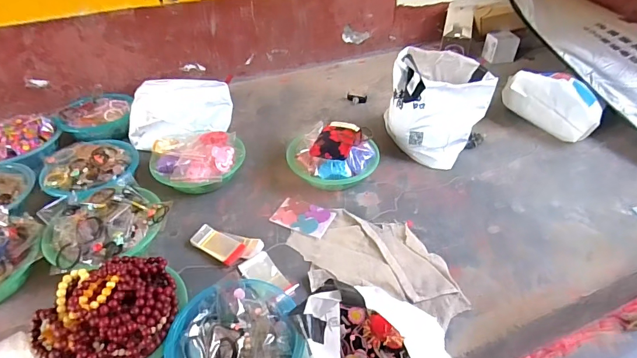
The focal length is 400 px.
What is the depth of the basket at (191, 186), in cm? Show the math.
Endpoints: (150, 174), (245, 154)
Real size: about 25.3 cm
Size in pixels = sqrt((245 - 150)^2 + (174 - 154)^2) = 97 px
Depth = focal length * real size / size in pixels = 400 * 25.3 / 97 = 104.3 cm
